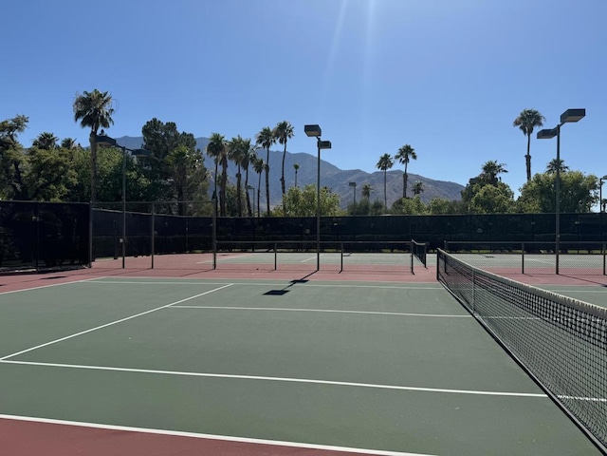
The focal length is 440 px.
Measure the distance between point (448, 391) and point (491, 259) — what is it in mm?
24046

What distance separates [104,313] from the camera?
9898mm

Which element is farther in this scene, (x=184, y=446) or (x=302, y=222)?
(x=302, y=222)

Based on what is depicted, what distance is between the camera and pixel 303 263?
81.7ft

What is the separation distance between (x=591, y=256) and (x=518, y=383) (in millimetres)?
29242

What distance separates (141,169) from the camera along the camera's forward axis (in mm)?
60406

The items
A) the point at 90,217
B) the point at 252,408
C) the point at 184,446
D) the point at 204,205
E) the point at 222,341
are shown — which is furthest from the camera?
the point at 204,205

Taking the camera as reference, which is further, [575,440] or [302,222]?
[302,222]

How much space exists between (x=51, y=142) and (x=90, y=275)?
42.9 meters

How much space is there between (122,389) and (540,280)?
51.0 feet

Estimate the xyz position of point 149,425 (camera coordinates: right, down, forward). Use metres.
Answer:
(-1.46, 1.86, 4.15)

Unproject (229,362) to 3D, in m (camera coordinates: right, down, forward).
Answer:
(-1.05, 1.89, 6.18)

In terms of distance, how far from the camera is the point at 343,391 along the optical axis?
501 centimetres

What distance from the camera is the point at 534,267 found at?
71.6 feet

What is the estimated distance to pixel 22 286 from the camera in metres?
15.0

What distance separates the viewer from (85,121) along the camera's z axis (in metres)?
43.1

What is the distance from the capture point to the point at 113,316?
31.4 ft

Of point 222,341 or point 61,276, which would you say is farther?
point 61,276

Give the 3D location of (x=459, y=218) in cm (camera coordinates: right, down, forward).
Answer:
(1312, -84, 3691)

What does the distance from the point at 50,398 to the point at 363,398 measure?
3.46 meters

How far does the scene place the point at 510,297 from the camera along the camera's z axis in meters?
8.72

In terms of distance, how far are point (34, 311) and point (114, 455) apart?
820cm

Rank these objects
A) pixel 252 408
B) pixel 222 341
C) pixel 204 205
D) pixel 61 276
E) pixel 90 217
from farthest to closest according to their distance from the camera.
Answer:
pixel 204 205 > pixel 90 217 > pixel 61 276 > pixel 222 341 > pixel 252 408
